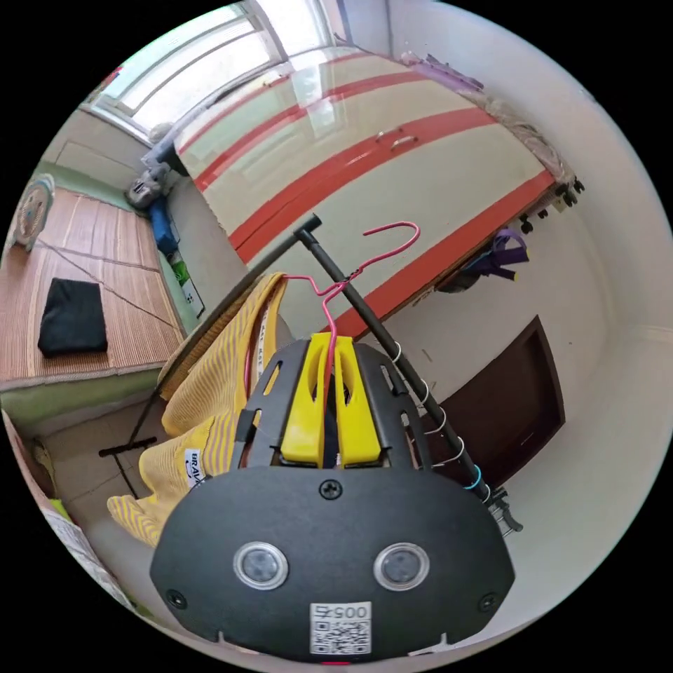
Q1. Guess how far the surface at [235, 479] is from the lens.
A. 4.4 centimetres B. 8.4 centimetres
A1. A.

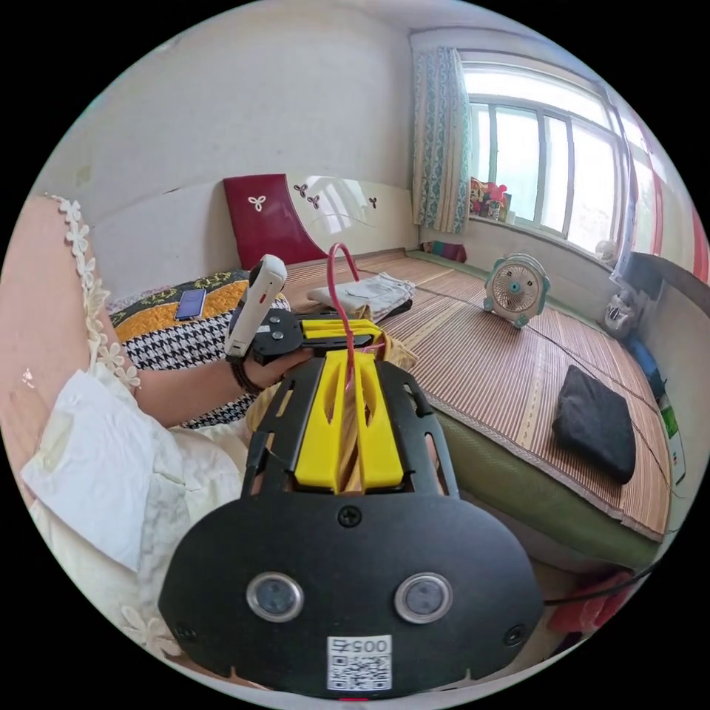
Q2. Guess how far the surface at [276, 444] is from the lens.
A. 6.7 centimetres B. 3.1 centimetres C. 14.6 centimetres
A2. A.

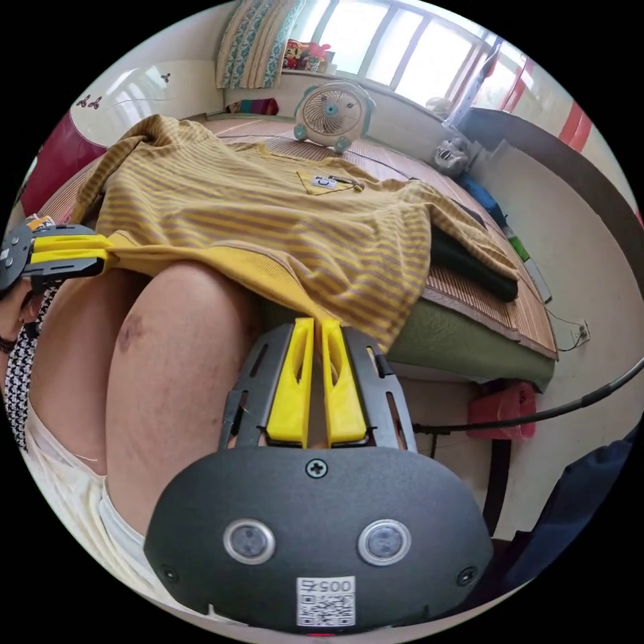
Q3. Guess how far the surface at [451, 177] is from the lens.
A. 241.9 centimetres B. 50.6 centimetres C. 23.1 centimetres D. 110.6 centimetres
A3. D.

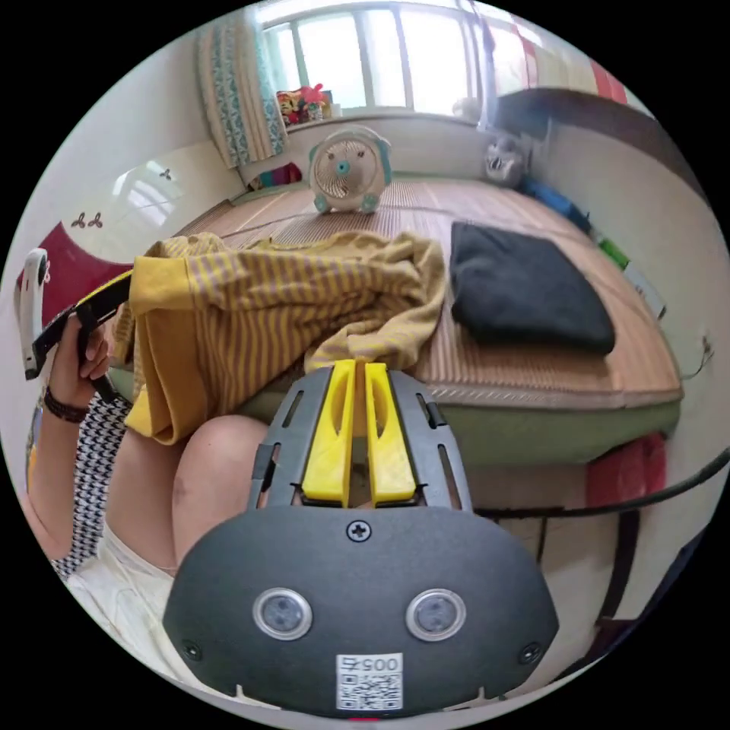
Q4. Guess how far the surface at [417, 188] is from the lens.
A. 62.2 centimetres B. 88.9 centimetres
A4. B.

